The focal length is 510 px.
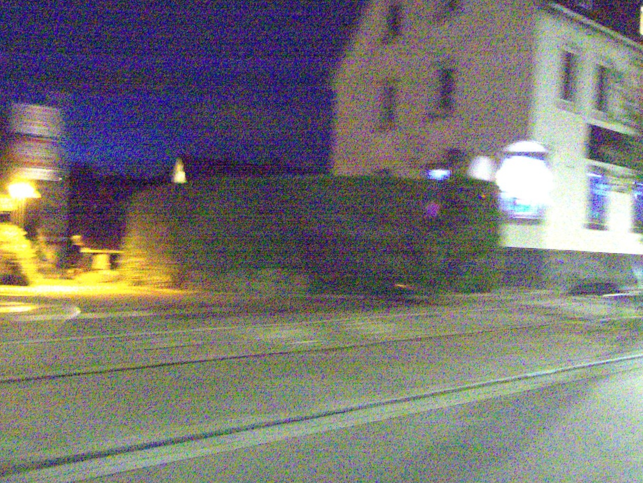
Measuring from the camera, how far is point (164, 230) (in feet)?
50.4

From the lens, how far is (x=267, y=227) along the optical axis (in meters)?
12.4

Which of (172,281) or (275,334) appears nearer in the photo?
(275,334)

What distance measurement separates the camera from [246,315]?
8.17m

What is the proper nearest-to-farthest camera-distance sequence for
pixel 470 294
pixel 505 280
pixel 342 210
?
pixel 342 210 < pixel 470 294 < pixel 505 280

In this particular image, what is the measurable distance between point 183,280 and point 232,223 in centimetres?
327

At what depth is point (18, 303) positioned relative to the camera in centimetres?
842

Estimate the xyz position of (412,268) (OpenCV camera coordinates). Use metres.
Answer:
(2.07, 0.59, 11.91)

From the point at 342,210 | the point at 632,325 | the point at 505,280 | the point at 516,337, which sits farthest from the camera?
the point at 505,280

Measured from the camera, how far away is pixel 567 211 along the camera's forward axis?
15.6 m

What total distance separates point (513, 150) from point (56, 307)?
12518 mm

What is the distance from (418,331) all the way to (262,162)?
144ft

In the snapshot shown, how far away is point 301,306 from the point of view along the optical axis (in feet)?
31.4

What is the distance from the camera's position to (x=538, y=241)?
49.0 feet

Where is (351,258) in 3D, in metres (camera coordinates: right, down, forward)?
(0.66, 0.37, 11.70)

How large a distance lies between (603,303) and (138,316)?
10.4 meters

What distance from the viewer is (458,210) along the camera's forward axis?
40.9 feet

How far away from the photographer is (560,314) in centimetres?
1010

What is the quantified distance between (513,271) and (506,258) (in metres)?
0.40

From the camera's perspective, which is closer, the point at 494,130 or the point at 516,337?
the point at 516,337

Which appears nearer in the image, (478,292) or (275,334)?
(275,334)

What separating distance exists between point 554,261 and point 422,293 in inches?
208

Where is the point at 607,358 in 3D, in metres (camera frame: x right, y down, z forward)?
(3.78, 1.49, 7.09)
